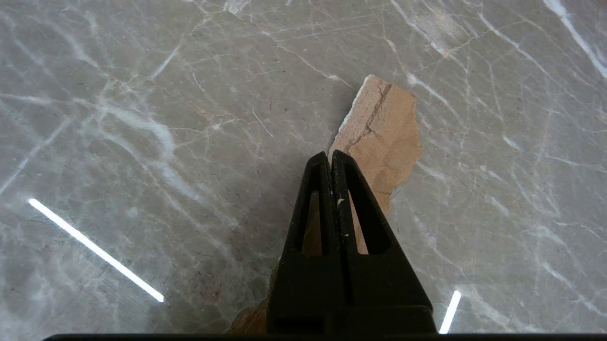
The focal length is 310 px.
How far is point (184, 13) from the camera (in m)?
0.128
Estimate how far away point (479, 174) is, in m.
0.144
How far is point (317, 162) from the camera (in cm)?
11.4
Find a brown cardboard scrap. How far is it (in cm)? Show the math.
Location: (381, 138)
Edges: (342, 124), (415, 162)
Size in pixels = √((415 - 342)² + (162 - 124)²) = 82 px
Physical size ≈ 3.7 cm
Distance from the camera = focal length × physical size / size in pixels = 310 × 3.7 / 82 = 14.0 cm
